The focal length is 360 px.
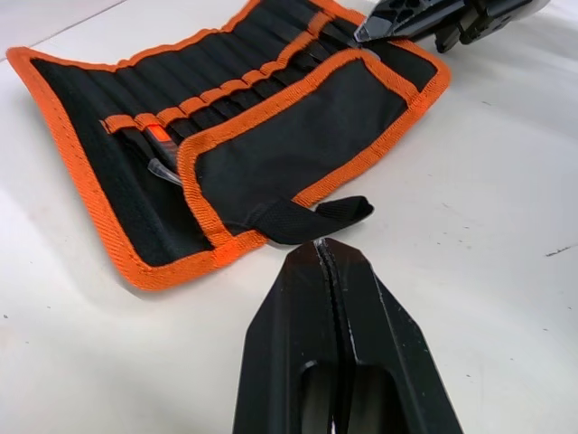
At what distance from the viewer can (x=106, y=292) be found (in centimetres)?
14.2

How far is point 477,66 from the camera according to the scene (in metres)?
0.251

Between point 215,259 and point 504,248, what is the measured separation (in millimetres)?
134

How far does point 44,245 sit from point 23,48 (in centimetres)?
12.0

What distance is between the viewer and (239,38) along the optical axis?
24.6 centimetres

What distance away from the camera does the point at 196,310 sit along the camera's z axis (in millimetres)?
141

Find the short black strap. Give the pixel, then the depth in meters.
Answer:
[307,214], 0.168 meters

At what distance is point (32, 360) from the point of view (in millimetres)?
126

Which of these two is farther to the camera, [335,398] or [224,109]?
[224,109]

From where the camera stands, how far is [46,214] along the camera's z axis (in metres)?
0.161

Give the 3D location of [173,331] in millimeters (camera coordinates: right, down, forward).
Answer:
(-45, 44, 136)

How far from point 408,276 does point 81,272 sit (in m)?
0.139

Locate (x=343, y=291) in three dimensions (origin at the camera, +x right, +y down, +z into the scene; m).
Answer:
(0.011, 0.015, 0.070)

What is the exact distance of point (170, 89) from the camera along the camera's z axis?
0.684 ft

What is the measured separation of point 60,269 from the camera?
0.146m

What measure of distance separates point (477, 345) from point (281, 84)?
0.173m

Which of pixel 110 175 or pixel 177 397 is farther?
pixel 110 175
